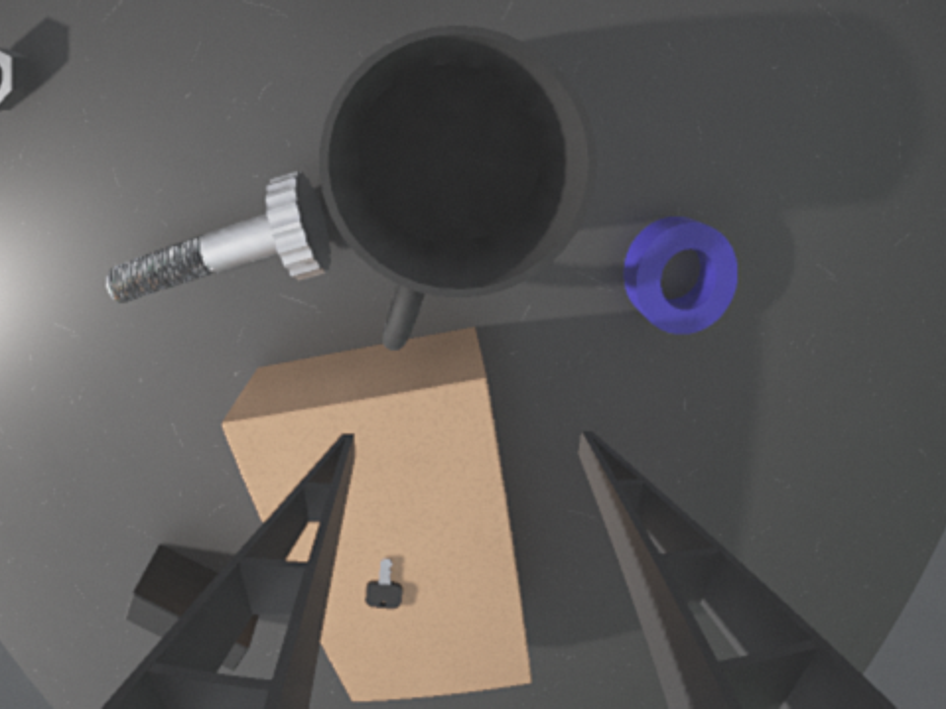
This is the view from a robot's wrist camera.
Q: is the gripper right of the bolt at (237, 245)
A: yes
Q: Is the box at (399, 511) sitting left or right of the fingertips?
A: left
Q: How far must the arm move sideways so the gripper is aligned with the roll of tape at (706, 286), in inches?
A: right 5.3 inches
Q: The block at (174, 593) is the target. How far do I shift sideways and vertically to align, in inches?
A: left 7.0 inches, then down 7.5 inches
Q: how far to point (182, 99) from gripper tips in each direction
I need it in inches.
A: left 5.2 inches, then up 4.1 inches, then forward 5.7 inches
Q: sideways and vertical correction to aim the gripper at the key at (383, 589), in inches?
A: left 1.3 inches, then down 5.5 inches
